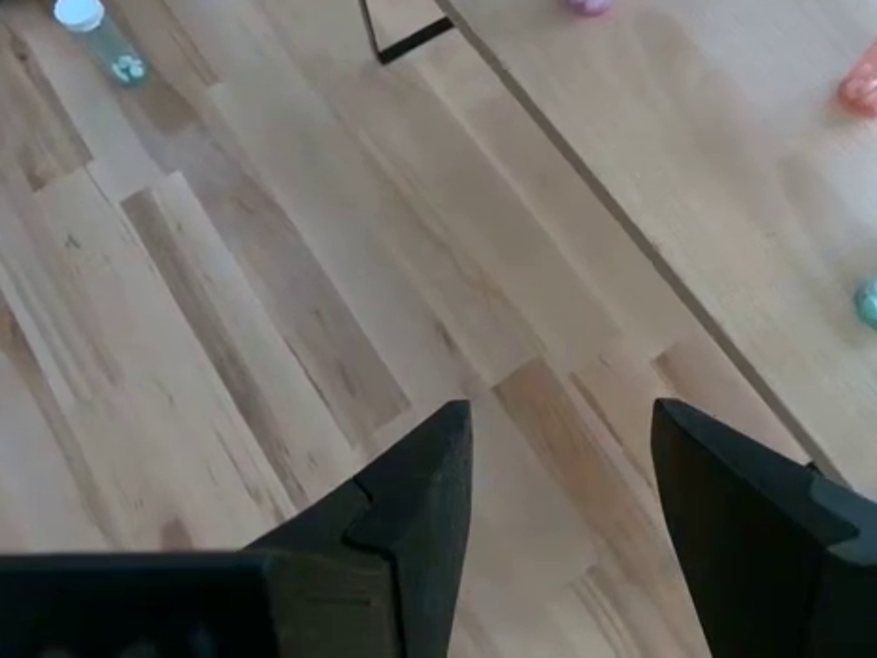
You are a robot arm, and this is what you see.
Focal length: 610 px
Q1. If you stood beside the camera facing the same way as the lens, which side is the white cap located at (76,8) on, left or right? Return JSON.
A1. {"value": "left"}

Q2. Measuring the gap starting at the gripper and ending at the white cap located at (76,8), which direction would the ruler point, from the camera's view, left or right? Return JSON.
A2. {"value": "left"}

